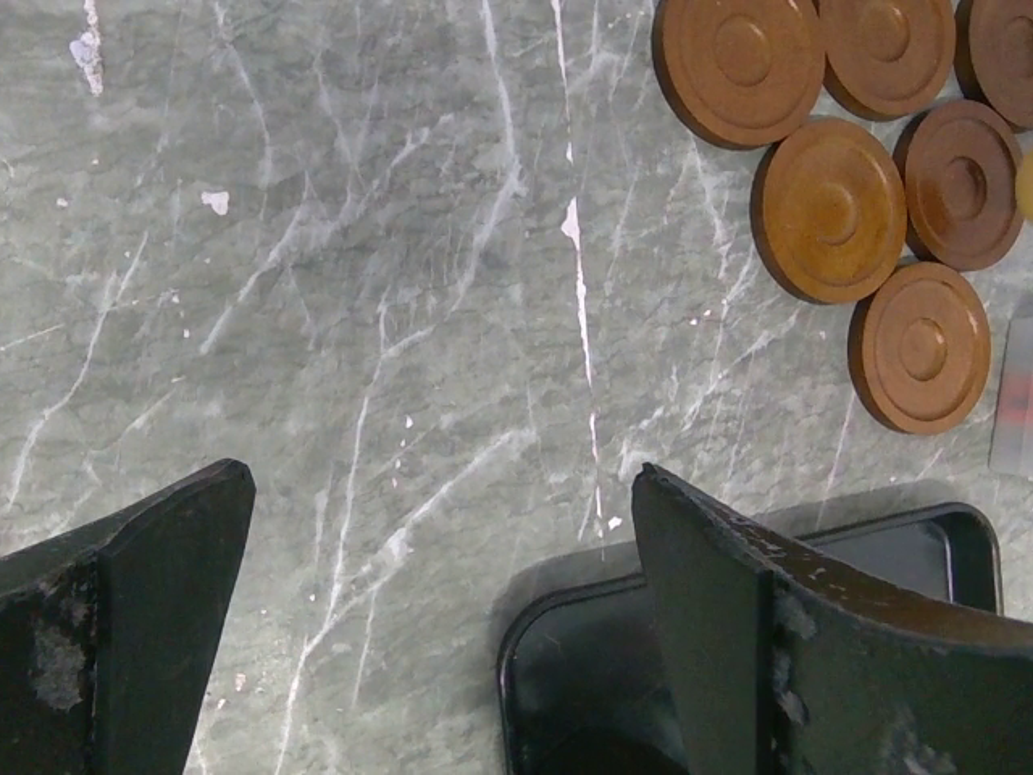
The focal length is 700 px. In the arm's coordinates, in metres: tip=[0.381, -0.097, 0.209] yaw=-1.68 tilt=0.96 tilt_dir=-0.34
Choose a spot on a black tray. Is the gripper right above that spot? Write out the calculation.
Black tray: at (589, 717)
Spot straight below the gripper: (324, 441)
Offset right in the picture ≈ 0.147 m
Offset up in the picture ≈ -0.151 m
Picture right, in the arm's axes = (cos(yaw), sin(yaw)) = (cos(-1.68), sin(-1.68)) = (-0.109, -0.994)
Picture up, in the arm's axes = (-sin(yaw), cos(yaw)) = (0.994, -0.109)
Move = offset right * picture right + offset up * picture up = 0.147 * (-0.109, -0.994) + (-0.151) * (0.994, -0.109) = (-0.166, -0.130) m
Goal = tip + move = (0.381, -0.097) + (-0.166, -0.130) = (0.215, -0.227) m
Distance to move = sqrt((-0.166)^2 + (-0.130)^2) = 0.211 m
Lined up (within 0.02 m)? 0.211 >= 0.02, so no
